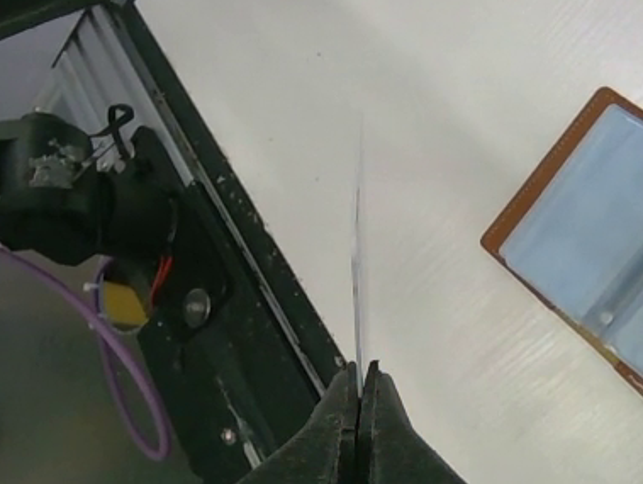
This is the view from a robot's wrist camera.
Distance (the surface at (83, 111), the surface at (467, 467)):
53 cm
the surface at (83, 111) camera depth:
69 cm
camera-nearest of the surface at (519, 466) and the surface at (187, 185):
The surface at (519, 466)
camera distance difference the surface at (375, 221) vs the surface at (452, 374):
6 cm
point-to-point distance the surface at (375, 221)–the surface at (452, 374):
11 cm
